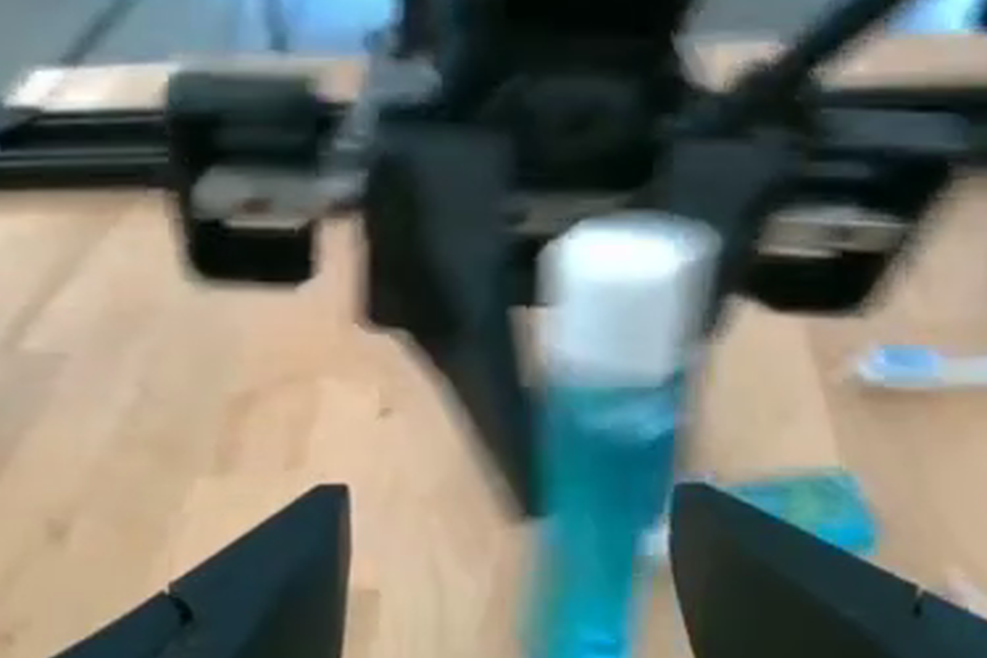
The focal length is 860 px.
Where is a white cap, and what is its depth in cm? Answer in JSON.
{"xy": [627, 264], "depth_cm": 13.3}
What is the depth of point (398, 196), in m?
0.186
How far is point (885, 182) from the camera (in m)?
0.206
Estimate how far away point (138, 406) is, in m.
0.419
